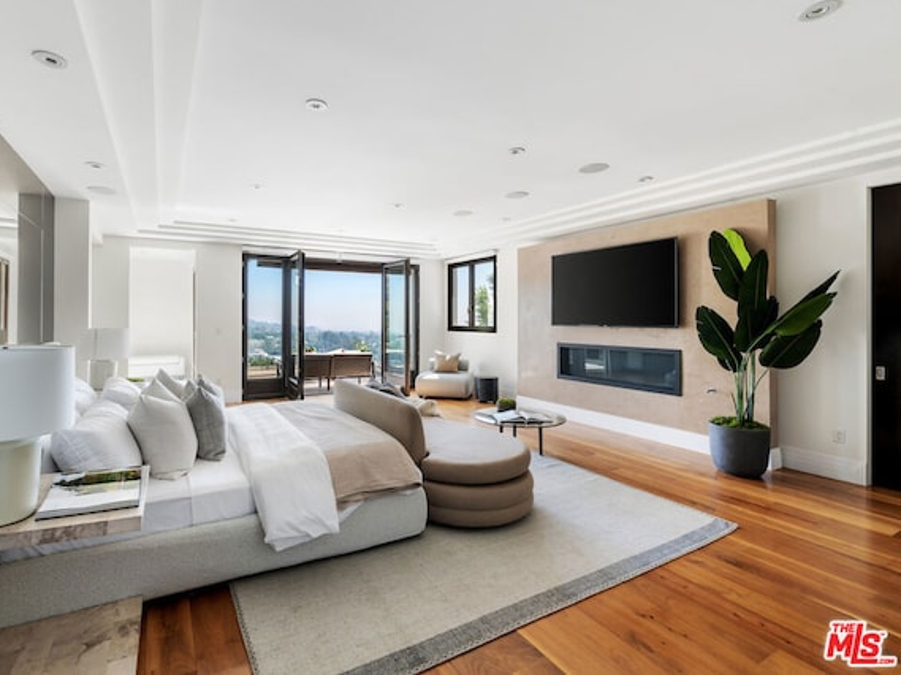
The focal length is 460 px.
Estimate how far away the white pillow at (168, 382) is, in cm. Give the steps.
Edges: (155, 375), (187, 391)
Real size ≈ 24.5 cm
Size in the image = √((187 − 155)² + (391 − 375)²) = 36 px
Distance = focal length × real size ÷ size in the image = 460 × 24.5 ÷ 36 = 313.1 cm
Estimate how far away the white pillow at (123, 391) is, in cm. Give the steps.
Edges: (104, 385), (138, 399)
Real size ≈ 25.2 cm
Size in the image = √((138 − 104)² + (399 − 385)²) = 37 px
Distance = focal length × real size ÷ size in the image = 460 × 25.2 ÷ 37 = 313.3 cm
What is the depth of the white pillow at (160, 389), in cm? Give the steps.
Edges: (142, 388), (180, 399)
Real size ≈ 24.2 cm
Size in the image = √((180 − 142)² + (399 − 388)²) = 40 px
Distance = focal length × real size ÷ size in the image = 460 × 24.2 ÷ 40 = 278.3 cm
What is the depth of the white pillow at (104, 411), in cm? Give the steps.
Edges: (83, 412), (129, 413)
Real size ≈ 25.9 cm
Size in the image = √((129 − 83)² + (413 − 412)²) = 46 px
Distance = focal length × real size ÷ size in the image = 460 × 25.9 ÷ 46 = 259.0 cm
